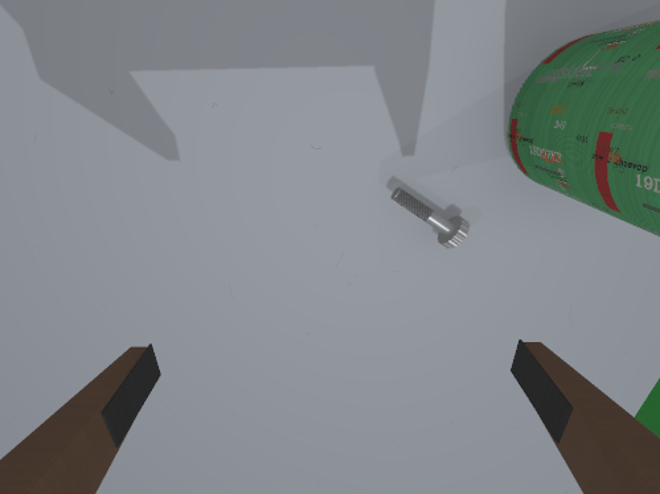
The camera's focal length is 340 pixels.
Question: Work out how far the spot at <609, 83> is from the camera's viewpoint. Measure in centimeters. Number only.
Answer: 11.7

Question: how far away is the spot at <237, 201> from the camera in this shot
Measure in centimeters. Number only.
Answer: 19.9

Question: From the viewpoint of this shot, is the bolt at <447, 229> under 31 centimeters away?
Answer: yes

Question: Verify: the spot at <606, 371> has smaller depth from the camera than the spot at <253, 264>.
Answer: no

